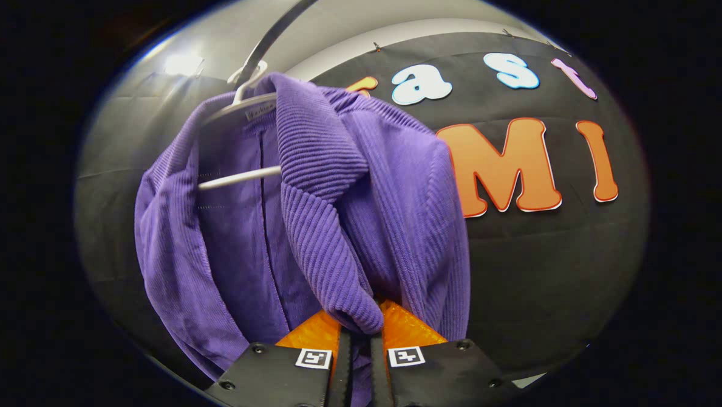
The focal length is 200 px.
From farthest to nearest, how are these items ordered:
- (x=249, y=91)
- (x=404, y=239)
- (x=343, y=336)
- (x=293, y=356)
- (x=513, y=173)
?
(x=513, y=173) → (x=249, y=91) → (x=404, y=239) → (x=343, y=336) → (x=293, y=356)

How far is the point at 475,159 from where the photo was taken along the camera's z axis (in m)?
0.506

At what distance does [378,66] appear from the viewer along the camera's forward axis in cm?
68.9

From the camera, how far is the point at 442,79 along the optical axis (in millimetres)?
537

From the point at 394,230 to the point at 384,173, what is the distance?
0.121ft

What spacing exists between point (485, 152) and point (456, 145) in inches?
3.75

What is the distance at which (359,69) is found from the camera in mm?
746

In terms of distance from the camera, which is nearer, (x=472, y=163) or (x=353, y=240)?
(x=353, y=240)

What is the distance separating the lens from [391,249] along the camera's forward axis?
0.103 m

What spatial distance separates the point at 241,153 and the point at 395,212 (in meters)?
0.184

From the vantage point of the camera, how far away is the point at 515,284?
0.427m

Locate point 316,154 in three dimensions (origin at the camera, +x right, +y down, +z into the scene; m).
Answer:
(-0.024, -0.030, 0.100)

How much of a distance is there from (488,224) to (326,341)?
1.909 ft

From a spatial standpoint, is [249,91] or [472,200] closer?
[249,91]

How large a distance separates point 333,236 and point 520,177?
58.8 centimetres

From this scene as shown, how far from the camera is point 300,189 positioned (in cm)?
9.6

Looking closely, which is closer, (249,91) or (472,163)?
(249,91)

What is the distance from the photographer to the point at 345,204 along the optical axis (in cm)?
10.9

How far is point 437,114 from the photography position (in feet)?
1.856

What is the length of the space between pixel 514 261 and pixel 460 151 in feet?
1.391

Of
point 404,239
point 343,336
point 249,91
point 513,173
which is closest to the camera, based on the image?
point 343,336

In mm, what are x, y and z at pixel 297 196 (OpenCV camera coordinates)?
(-32, -4, 95)

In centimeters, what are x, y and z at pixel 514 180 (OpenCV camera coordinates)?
(44.2, -8.3, 43.6)
